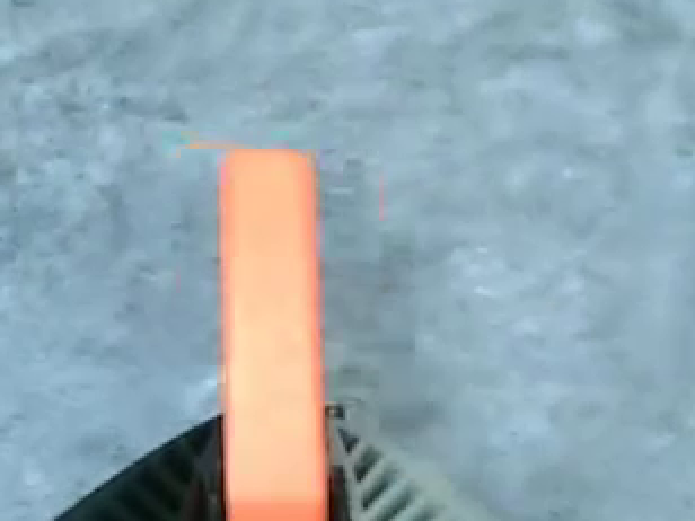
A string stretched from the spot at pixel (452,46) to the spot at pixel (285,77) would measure 2.0 cm.
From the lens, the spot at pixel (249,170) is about 10.8 cm away.
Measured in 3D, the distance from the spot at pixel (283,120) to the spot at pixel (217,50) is 1.1 cm.
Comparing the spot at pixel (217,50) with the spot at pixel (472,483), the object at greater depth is the spot at pixel (472,483).
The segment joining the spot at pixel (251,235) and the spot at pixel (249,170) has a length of 0.7 cm.
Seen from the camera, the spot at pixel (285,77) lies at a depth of 12.0 cm.
